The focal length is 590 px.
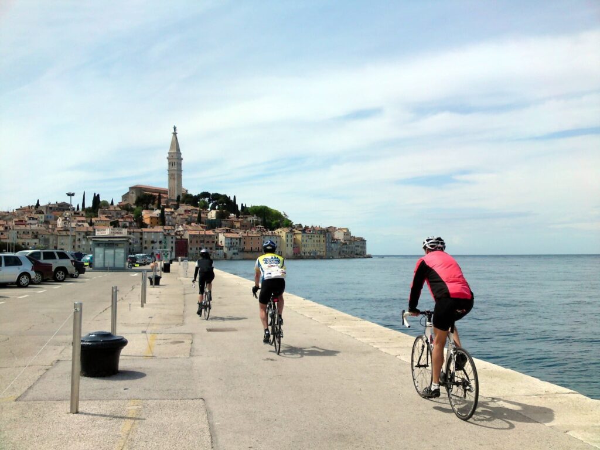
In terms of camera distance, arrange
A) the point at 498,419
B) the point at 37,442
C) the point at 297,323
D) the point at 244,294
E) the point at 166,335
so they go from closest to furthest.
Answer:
1. the point at 37,442
2. the point at 498,419
3. the point at 166,335
4. the point at 297,323
5. the point at 244,294

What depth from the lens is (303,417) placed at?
5.83 m

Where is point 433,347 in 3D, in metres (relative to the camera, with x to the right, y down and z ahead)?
(1.36, 1.25, 6.04)

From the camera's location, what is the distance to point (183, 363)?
28.5 ft

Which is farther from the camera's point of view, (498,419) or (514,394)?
(514,394)

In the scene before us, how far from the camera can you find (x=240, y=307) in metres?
18.5

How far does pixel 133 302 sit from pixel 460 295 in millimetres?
16068

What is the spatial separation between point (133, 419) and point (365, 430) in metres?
2.18

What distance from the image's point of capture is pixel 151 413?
5.83m

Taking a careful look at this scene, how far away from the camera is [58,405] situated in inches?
239

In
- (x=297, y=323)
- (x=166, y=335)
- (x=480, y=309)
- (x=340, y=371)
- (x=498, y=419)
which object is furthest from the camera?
(x=480, y=309)

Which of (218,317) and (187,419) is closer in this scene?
(187,419)

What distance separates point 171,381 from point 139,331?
5.28m

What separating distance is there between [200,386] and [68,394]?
58.2 inches

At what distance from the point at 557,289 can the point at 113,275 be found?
123 feet

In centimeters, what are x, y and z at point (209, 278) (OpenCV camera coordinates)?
(-225, 132, 1465)

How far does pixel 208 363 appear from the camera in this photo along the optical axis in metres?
8.70

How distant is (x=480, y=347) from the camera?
2003 centimetres

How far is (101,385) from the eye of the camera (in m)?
7.04

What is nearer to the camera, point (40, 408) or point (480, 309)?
point (40, 408)

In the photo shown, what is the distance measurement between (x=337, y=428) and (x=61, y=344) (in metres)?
6.71

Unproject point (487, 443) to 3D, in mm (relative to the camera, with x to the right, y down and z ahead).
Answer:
(1606, 1872, 5051)

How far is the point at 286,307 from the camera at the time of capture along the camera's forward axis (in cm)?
1880
